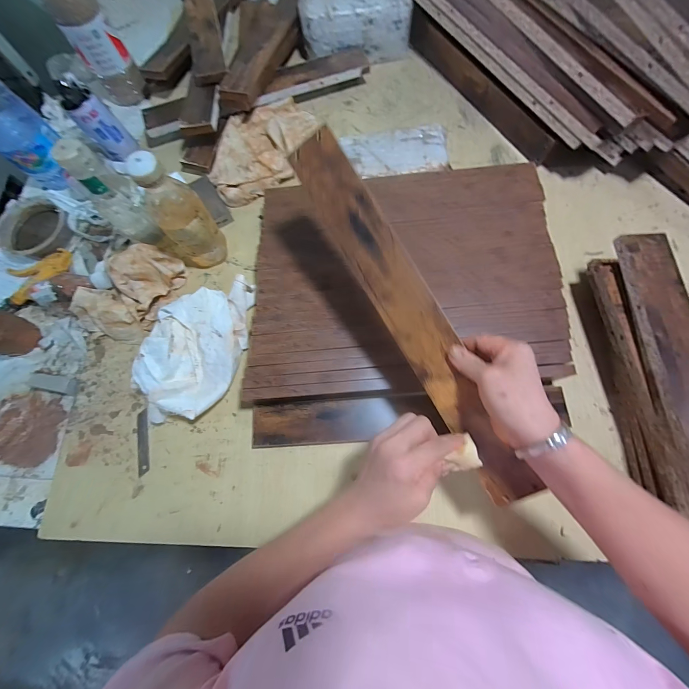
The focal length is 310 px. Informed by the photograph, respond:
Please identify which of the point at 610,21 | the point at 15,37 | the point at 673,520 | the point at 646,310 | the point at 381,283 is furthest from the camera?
the point at 15,37

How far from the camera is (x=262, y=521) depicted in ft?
1.498

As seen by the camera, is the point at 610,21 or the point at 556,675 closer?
the point at 556,675

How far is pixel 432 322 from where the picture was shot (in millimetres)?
343

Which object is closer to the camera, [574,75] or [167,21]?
[574,75]

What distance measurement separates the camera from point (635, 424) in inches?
17.21

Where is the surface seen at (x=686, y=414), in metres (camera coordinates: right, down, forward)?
(0.395, 0.080, 0.361)

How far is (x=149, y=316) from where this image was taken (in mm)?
545

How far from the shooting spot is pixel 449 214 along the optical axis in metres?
0.510

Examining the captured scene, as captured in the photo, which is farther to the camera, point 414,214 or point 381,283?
point 414,214

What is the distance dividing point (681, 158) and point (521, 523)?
0.665 meters

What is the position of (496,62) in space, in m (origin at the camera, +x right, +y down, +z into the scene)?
(0.271, -0.502, 0.557)

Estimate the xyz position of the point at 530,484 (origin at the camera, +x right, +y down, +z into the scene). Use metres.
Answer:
(0.198, 0.149, 0.335)

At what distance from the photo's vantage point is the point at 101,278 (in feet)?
1.858

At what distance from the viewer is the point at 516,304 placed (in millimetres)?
463

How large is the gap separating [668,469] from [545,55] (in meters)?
0.626

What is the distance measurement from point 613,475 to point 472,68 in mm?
739

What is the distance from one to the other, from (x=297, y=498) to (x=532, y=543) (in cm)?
33.7

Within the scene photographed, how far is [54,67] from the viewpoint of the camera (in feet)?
2.173

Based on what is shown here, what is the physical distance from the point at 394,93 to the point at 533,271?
1.667 ft

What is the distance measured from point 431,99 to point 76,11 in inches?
26.83

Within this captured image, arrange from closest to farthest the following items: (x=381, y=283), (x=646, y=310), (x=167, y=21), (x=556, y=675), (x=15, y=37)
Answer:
1. (x=556, y=675)
2. (x=381, y=283)
3. (x=646, y=310)
4. (x=167, y=21)
5. (x=15, y=37)

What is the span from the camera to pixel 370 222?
348mm
